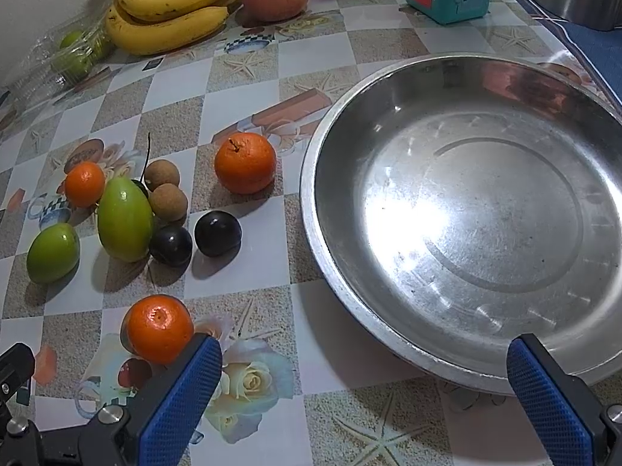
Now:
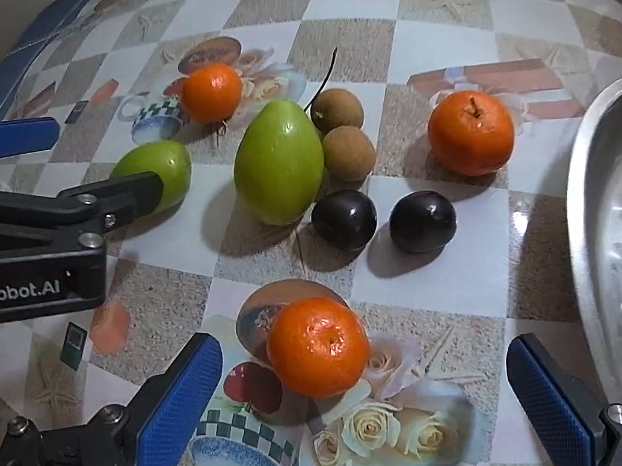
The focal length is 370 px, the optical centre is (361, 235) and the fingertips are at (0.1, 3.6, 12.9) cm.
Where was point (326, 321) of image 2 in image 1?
[157, 308]
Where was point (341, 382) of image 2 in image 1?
[171, 345]
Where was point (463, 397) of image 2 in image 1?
[268, 347]
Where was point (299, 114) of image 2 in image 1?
[130, 184]
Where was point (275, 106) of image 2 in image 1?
[113, 182]
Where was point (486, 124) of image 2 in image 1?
[243, 153]
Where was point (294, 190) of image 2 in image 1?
[133, 234]
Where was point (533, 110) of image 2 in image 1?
[304, 130]
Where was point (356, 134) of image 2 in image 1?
[168, 188]
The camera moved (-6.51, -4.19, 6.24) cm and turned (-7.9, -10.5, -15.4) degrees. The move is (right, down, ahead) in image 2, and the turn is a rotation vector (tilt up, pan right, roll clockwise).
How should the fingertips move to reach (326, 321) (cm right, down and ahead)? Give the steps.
Match in image 1: (157, 308)
Lens distortion: significant, but it mostly cancels in the depth
Corrected for the turn = (157, 308) rotated by (7.9, 10.5, 15.4) degrees = (234, 210)
Shift in y = 210 - 321 = -111 px
Pixels from centre = 210 - 235 = -25 px
Depth = (focal length × move down - pixels from centre × move ahead) / shift = (370 × (-4.19) - (-25) × 6.24) / (-111) = (-1550.3 - (-156)) / (-111) = -1394.3 / (-111) = 12.6 cm
Right of the camera = (x - centre x) × depth / focal length = (326 - 361) × 12.6 / 370 = -1.2 cm
Down from the camera = (y - centre y) × depth / focal length = (321 - 235) × 12.6 / 370 = 2.9 cm
From the fingertips = (right, down, depth) - fingertips = (-1.2, 2.9, 12.6) - (0.1, 3.6, 12.9) = (-1.3, -0.7, -0.3) cm
Would closing now pinch that exact spot? yes
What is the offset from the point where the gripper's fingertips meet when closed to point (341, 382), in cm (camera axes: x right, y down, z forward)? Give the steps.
Match in image 1: (171, 345)
Lens distortion: significant, but it mostly cancels in the depth
Corrected for the turn = (171, 345) rotated by (7.9, 10.5, 15.4) degrees = (239, 246)
Shift in y = 246 - 382 = -136 px
Pixels from centre = 246 - 235 = 11 px
Depth = (focal length × move down - pixels from centre × move ahead) / shift = (370 × (-4.19) - 11 × 6.24) / (-136) = (-1550.3 - 68.64) / (-136) = -1618.94 / (-136) = 11.9 cm
Right of the camera ≈ -0.7 cm
Down from the camera ≈ 5.0 cm
From the fingertips = (right, down, depth) - fingertips = (-0.7, 5.0, 11.9) - (0.1, 3.6, 12.9) = (-0.8, 1.4, -1.0) cm
Would closing now pinch that exact spot? maybe
